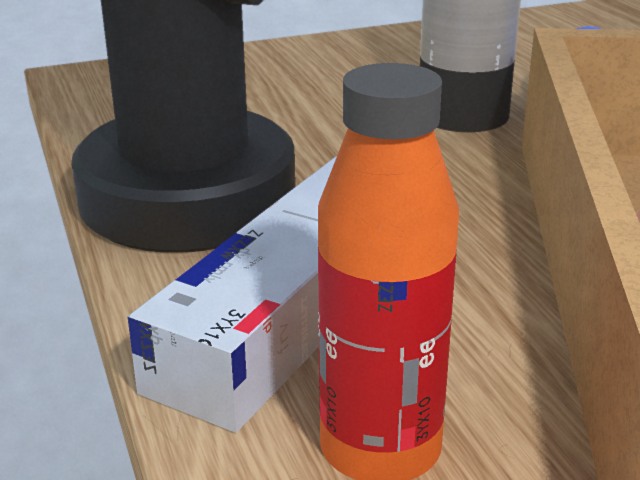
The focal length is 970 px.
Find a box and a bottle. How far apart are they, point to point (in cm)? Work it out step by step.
Box: pixel (236, 316), depth ≈ 37.0 cm
Bottle: pixel (386, 278), depth ≈ 30.4 cm
Offset in the image plane ≈ 5.5 cm
Depth offset = 37.0 - 30.4 = 6.6 cm
Straight-line distance = sqrt(offset in the image plane^2 + depth offset^2) = sqrt(5.5^2 + 6.6^2) = 8.6 cm
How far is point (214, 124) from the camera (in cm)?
48.3
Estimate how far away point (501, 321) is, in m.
0.435
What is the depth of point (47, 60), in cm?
319.7
